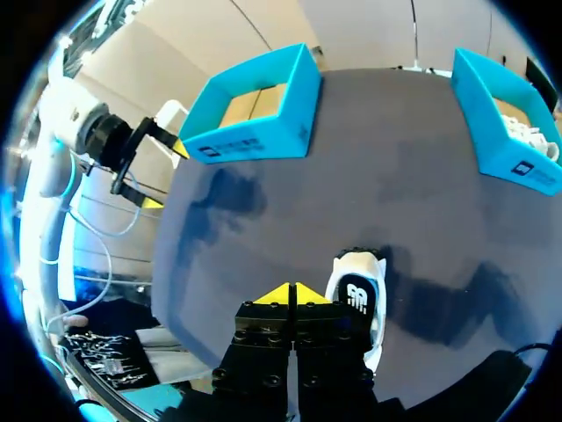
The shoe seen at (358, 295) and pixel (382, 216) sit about 15.7 cm from each other.
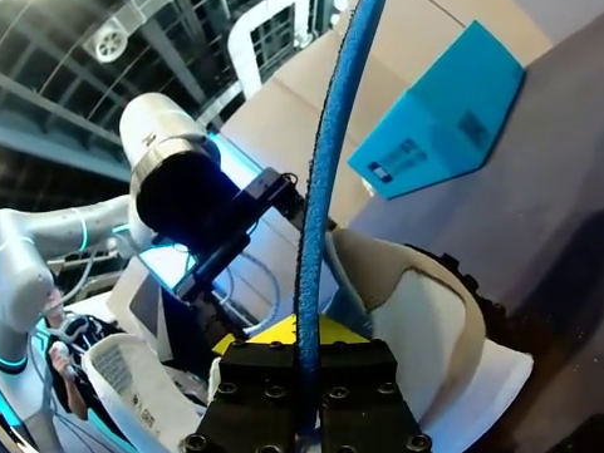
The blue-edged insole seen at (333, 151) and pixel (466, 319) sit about 8.8 cm from each other.
